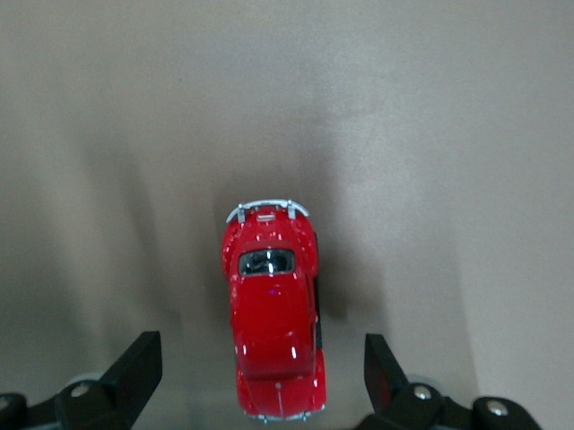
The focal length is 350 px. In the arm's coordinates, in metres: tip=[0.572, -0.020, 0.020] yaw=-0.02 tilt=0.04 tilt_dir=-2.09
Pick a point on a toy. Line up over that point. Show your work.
Toy: pixel (271, 314)
Spot straight below the gripper: (266, 342)
Gap right in the picture ≈ 0.004 m
Gap up in the picture ≈ 0.027 m
Picture right, in the arm's axes = (cos(yaw), sin(yaw)) = (cos(-0.02), sin(-0.02)) = (1.000, -0.020)
Picture up, in the arm's axes = (-sin(yaw), cos(yaw)) = (0.020, 1.000)
Move = gap right × picture right + gap up × picture up = 0.004 × (1.000, -0.020) + 0.027 × (0.020, 1.000) = (0.005, 0.027) m
Target = tip + move = (0.572, -0.020) + (0.005, 0.027) = (0.577, 0.007) m
Distance to move = √(0.005² + 0.027²) = 0.027 m
Lined up to begin with (within 0.02 m)? 0.027 ≥ 0.02, so no
